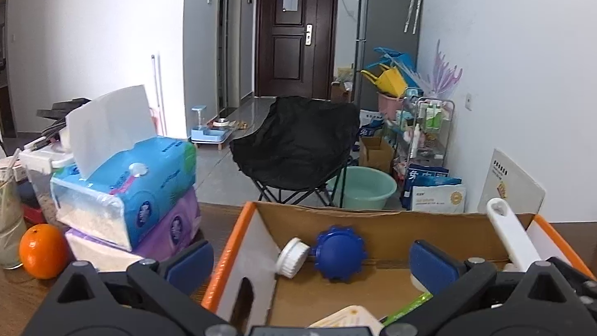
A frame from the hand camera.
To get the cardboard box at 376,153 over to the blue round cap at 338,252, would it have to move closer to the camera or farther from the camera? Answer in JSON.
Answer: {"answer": "closer"}
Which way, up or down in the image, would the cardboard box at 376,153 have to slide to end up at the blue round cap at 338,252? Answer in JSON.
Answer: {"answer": "down"}
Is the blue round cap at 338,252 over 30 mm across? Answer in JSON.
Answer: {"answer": true}
